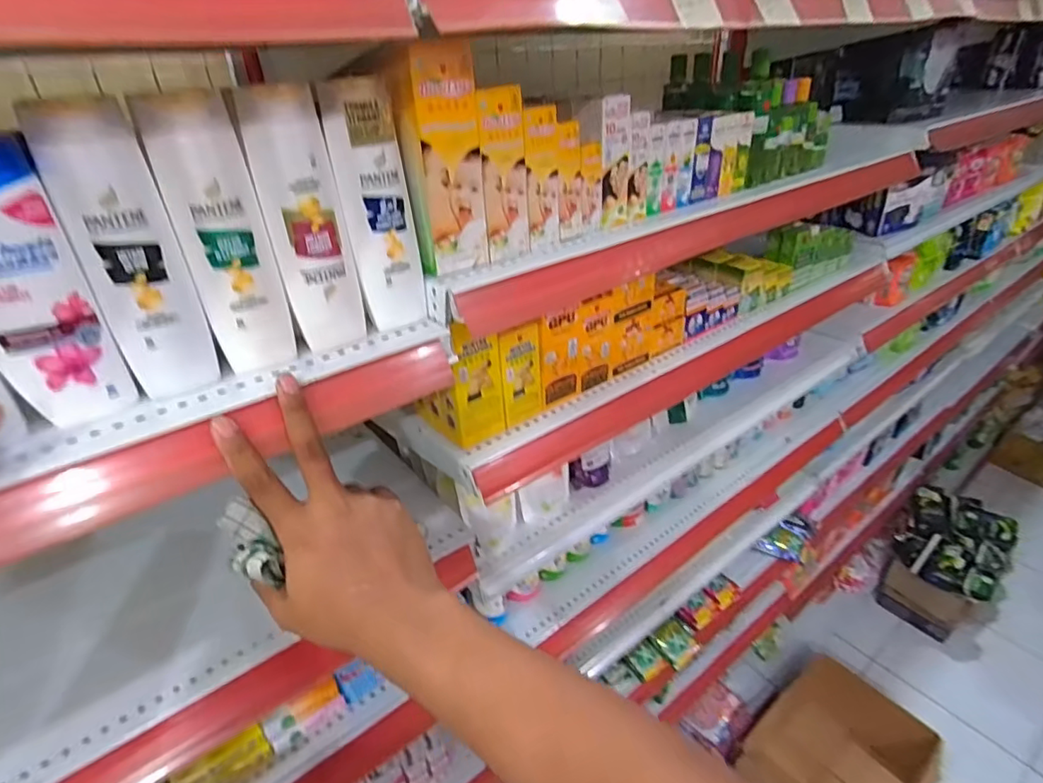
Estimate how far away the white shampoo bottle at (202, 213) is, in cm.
37.5
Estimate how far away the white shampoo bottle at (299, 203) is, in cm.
39.9
